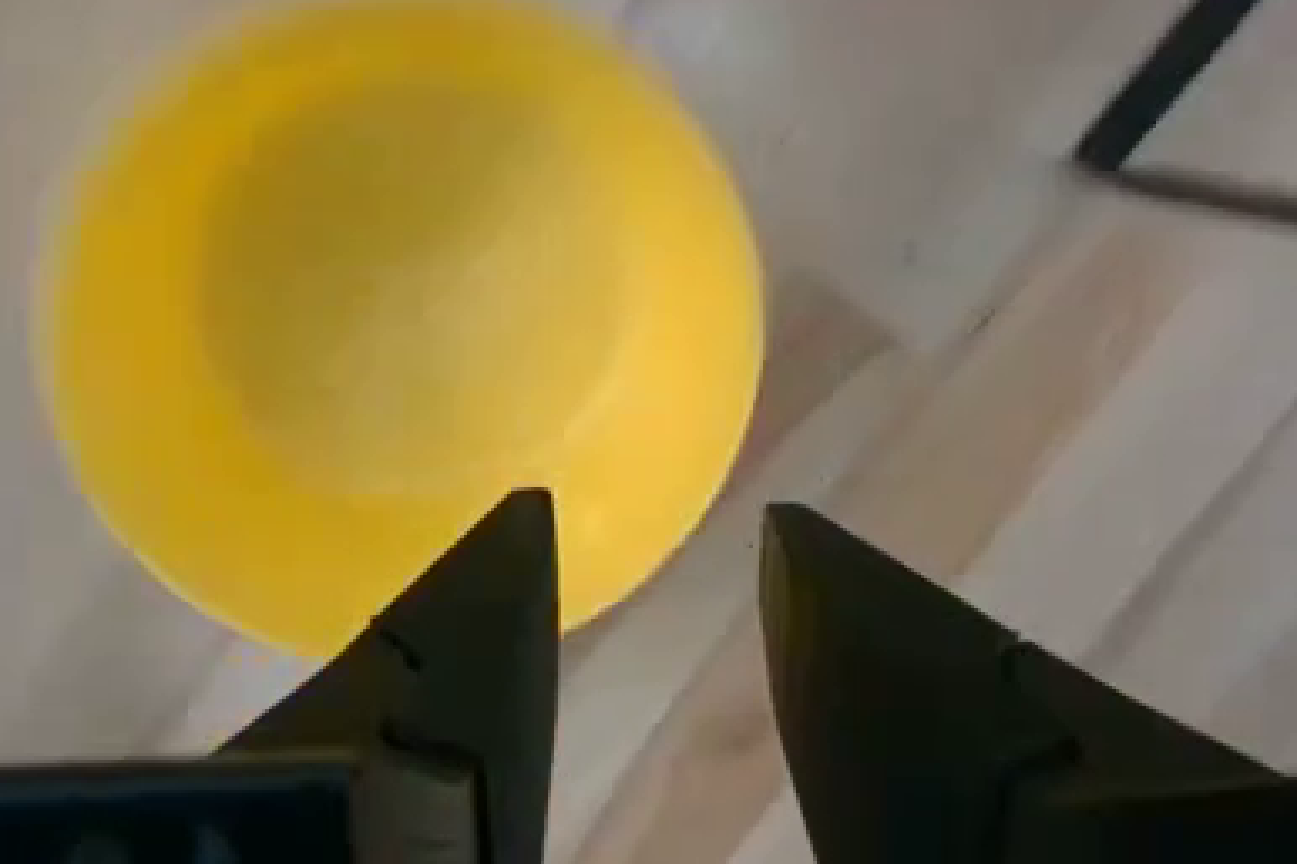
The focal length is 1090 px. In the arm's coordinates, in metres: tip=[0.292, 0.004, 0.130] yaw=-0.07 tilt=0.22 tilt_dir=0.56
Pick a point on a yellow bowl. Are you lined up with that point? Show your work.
Yellow bowl: pixel (401, 310)
Going straight down, the gripper lands at: (522, 321)
Gap right in the image ≈ -0.024 m
Gap up in the image ≈ 0.002 m
Image right, in the arm's axes = (cos(yaw), sin(yaw)) = (cos(-0.07), sin(-0.07)) = (0.998, -0.070)
Image up, in the arm's axes = (-sin(yaw), cos(yaw)) = (0.070, 0.998)
Move = gap right * image right + gap up * image up = -0.024 * (0.998, -0.070) + 0.002 * (0.070, 0.998) = (-0.024, 0.004) m
Goal = tip + move = (0.292, 0.004) + (-0.024, 0.004) = (0.268, 0.008) m
Distance to move = sqrt((-0.024)^2 + 0.004^2) = 0.024 m
Lined up (within 0.02 m)? 0.024 >= 0.02, so no
